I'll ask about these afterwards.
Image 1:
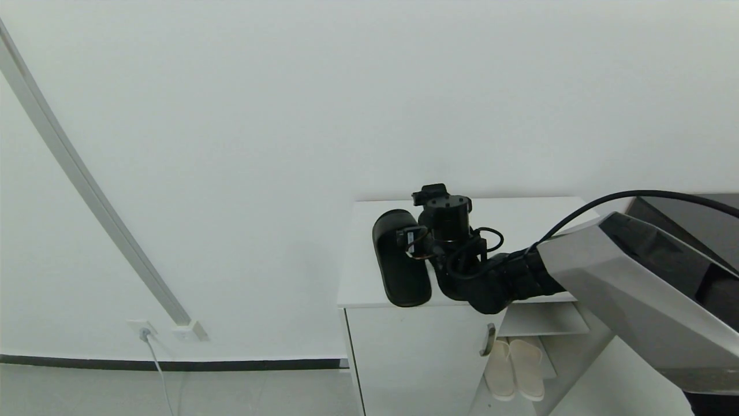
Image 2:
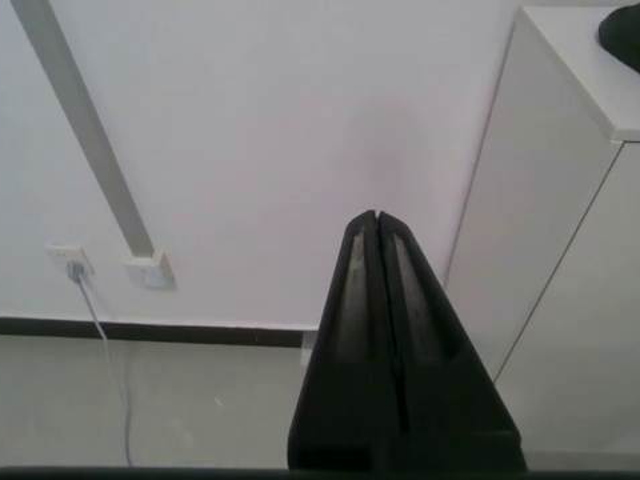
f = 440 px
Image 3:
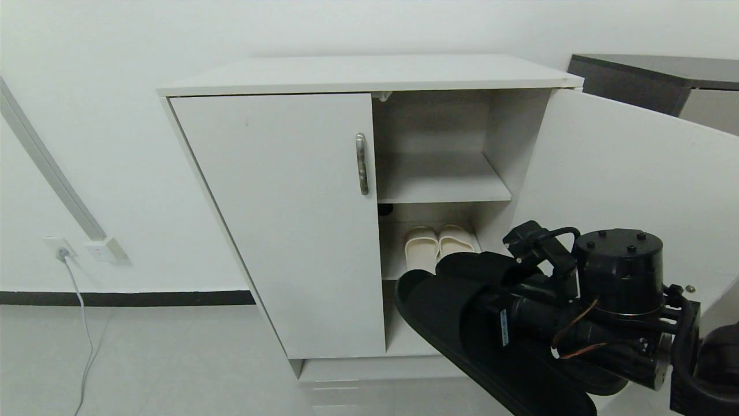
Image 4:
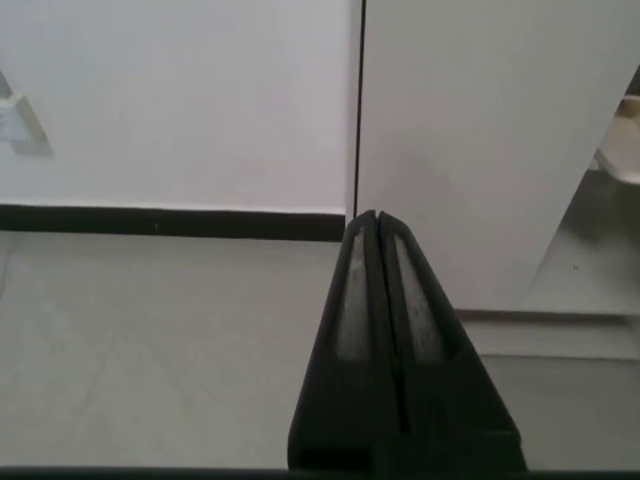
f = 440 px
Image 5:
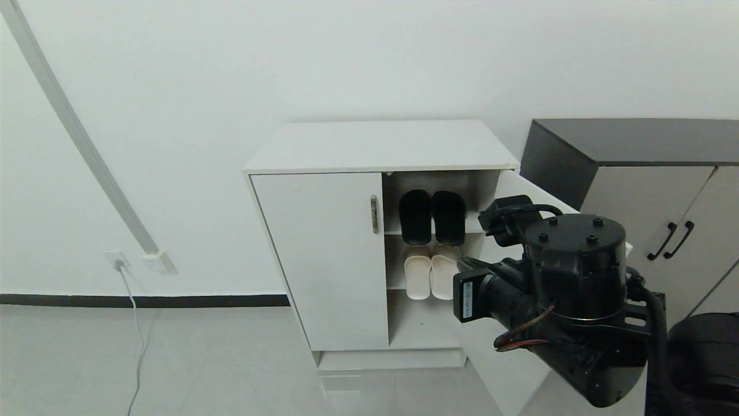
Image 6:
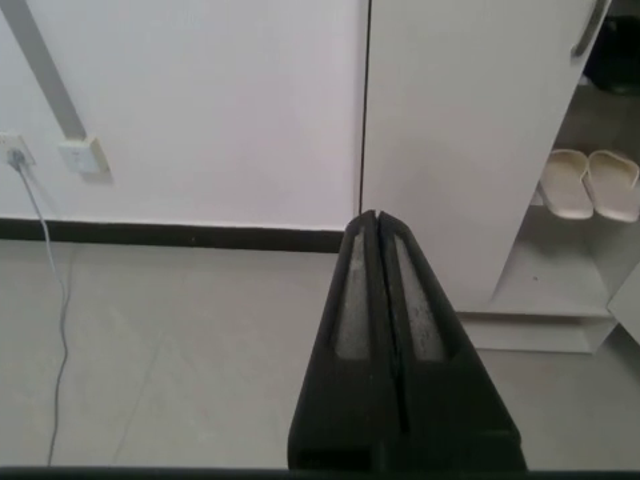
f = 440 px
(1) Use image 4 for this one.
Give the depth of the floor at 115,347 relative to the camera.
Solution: Somewhere near 68.1cm.
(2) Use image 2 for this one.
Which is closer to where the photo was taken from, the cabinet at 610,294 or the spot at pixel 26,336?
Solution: It's the cabinet at 610,294.
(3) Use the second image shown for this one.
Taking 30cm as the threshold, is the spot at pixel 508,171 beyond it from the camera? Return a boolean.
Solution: True
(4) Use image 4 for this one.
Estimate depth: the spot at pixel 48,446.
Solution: Around 58.3cm.
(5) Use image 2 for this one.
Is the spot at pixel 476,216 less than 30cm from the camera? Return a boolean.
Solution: False
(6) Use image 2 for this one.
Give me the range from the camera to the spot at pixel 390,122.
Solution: 54.2cm.
